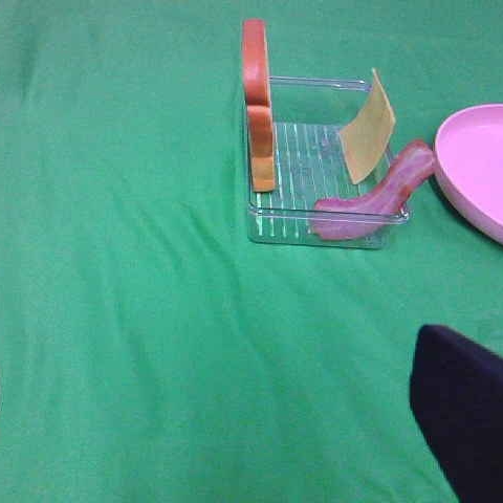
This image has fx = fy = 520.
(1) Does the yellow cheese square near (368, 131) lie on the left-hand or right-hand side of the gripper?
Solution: Right.
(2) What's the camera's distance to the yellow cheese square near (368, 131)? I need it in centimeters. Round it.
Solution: Roughly 51 centimeters.
